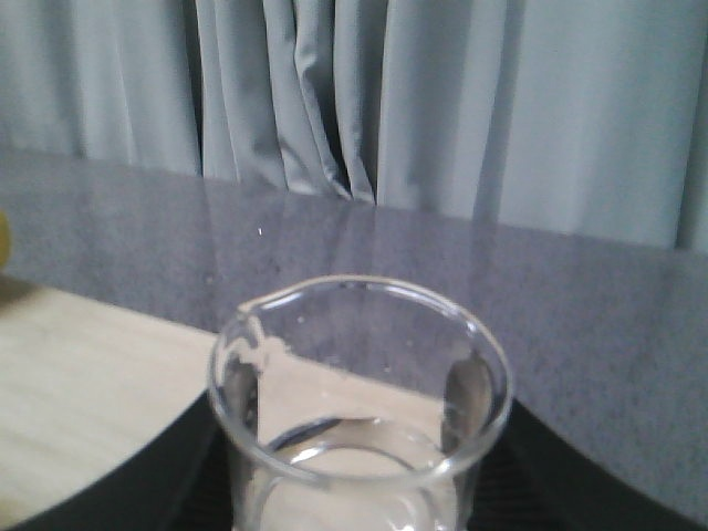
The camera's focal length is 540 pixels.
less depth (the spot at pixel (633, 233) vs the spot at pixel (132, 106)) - The spot at pixel (633, 233).
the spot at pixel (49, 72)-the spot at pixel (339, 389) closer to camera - The spot at pixel (339, 389).
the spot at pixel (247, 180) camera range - 64 centimetres.
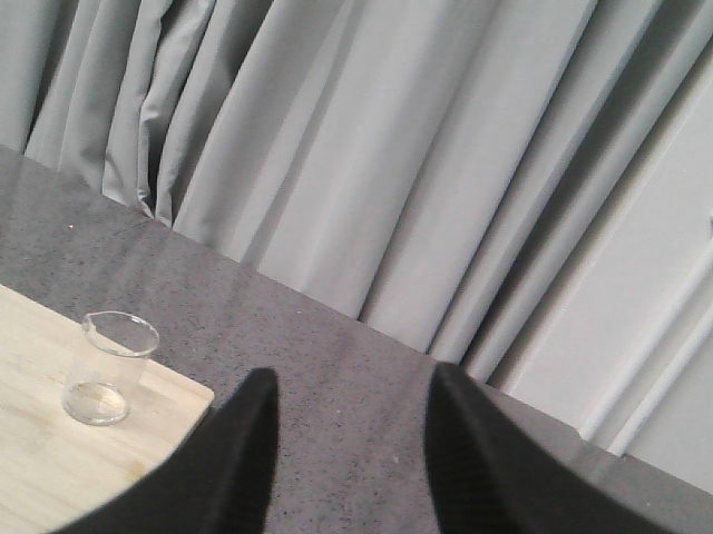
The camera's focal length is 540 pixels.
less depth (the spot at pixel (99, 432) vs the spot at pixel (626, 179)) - The spot at pixel (99, 432).
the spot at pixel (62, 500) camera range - 30 centimetres.
